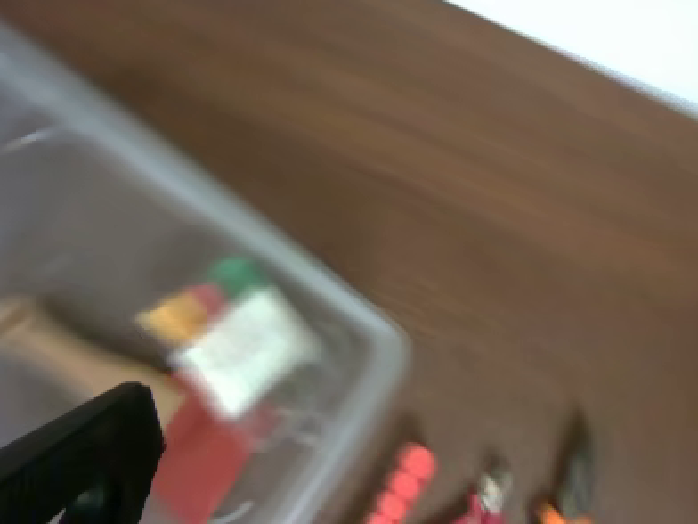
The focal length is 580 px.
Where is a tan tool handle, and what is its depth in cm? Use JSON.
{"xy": [20, 330], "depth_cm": 36.0}
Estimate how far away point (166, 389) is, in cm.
35.4
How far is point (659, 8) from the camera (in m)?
0.380
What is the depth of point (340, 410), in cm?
38.3
